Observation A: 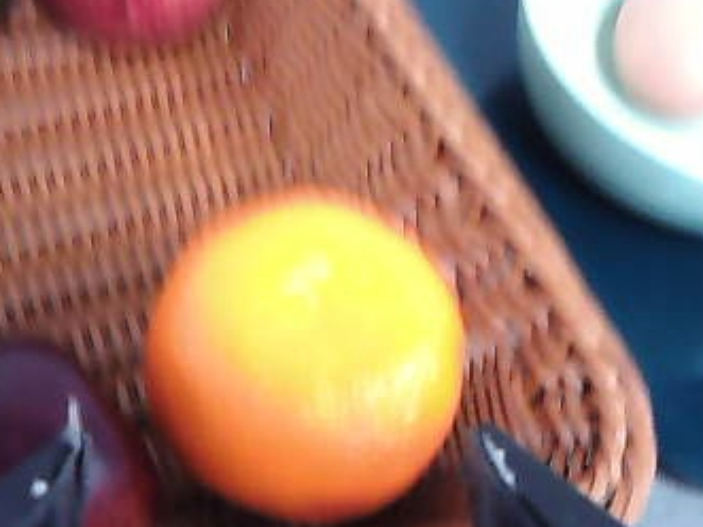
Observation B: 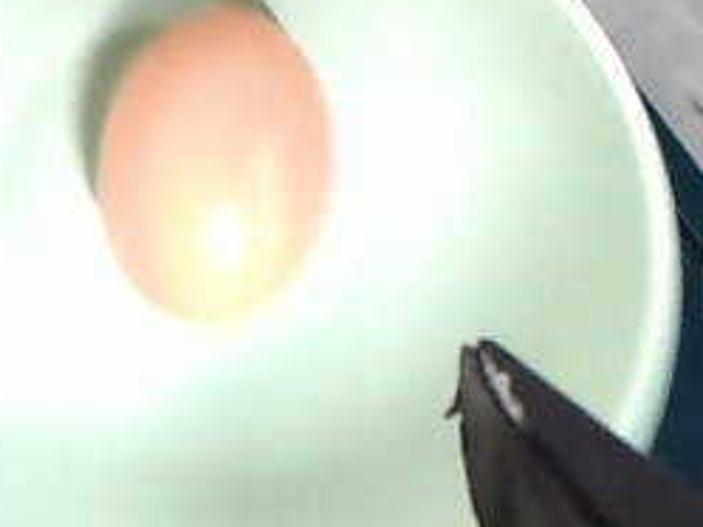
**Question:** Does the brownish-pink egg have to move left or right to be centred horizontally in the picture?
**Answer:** right

